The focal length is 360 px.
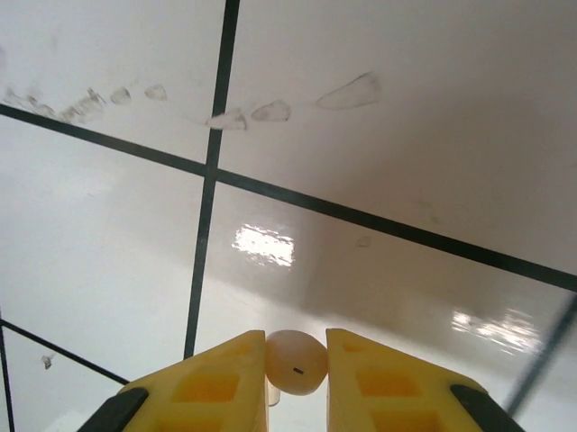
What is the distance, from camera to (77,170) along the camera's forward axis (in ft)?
0.40

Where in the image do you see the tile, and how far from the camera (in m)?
[271,110], 0.093 m

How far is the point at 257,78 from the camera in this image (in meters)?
0.09

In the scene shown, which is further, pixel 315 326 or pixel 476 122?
pixel 315 326

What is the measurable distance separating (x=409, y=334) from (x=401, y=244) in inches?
1.07

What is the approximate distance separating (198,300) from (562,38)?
11.8 cm

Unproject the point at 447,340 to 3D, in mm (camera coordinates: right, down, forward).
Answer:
(44, 33, 97)

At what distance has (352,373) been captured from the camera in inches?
2.65

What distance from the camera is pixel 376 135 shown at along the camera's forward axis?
0.09m

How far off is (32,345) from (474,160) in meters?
0.19

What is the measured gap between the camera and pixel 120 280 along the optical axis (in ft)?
0.43

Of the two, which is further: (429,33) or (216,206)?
(216,206)

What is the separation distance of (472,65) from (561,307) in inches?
2.41

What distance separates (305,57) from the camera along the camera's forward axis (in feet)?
0.28

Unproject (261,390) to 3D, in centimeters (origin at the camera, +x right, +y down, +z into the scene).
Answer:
(-0.5, 3.2, 6.7)

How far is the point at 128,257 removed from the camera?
0.13 meters

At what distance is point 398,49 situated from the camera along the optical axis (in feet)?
0.26

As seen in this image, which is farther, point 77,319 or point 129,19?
point 77,319
